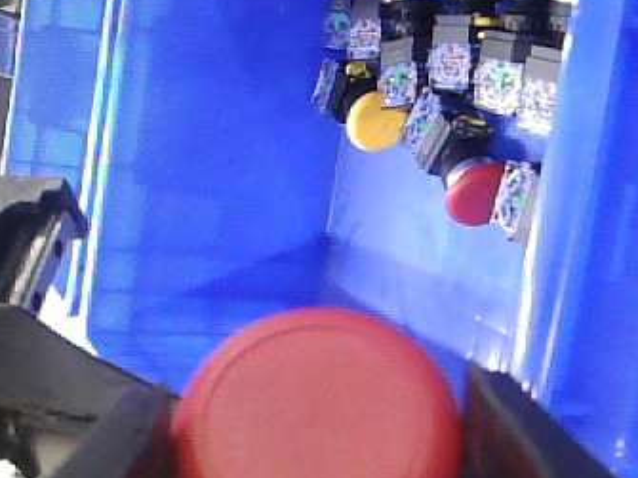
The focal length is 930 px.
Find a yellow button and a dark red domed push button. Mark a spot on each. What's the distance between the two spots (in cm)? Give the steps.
Yellow button: pixel (374, 128), depth ~ 52.7 cm
Dark red domed push button: pixel (315, 429), depth ~ 10.6 cm
Offset in the image plane ~ 7.3 cm
Depth offset = 52.7 - 10.6 = 42.1 cm
Distance = sqrt(offset in the image plane**2 + depth offset**2) = sqrt(7.3**2 + 42.1**2) = 42.7 cm
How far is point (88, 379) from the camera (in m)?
0.164
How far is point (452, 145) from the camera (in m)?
0.454
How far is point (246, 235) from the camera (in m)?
0.597
